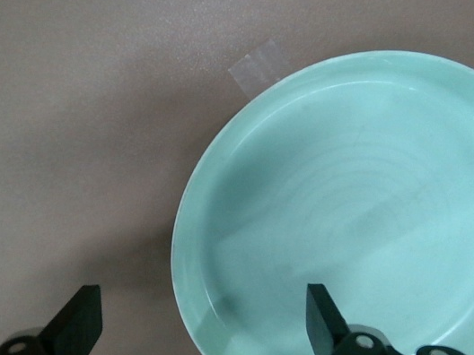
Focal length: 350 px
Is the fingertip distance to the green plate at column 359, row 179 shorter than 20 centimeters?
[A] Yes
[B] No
[A] Yes
